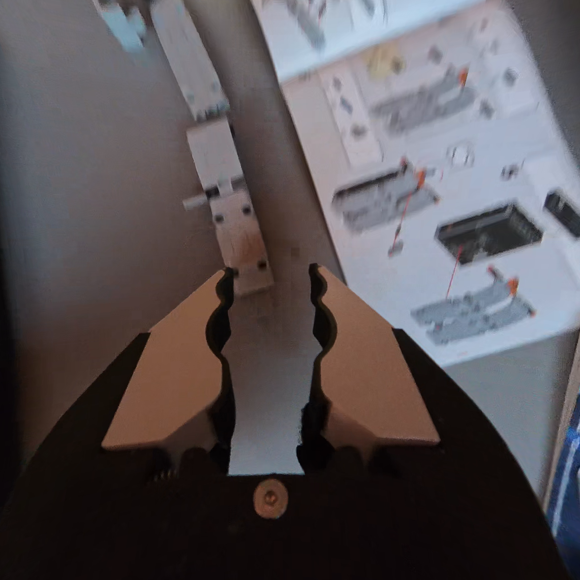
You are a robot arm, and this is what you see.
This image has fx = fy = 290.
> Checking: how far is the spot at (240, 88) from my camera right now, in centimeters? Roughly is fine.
18 cm
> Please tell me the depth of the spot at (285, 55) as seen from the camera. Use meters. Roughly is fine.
0.17 m
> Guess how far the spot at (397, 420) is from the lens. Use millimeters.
68 mm
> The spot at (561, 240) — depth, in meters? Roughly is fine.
0.15 m
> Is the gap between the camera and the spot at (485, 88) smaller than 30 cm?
yes
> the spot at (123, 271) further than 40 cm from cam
no
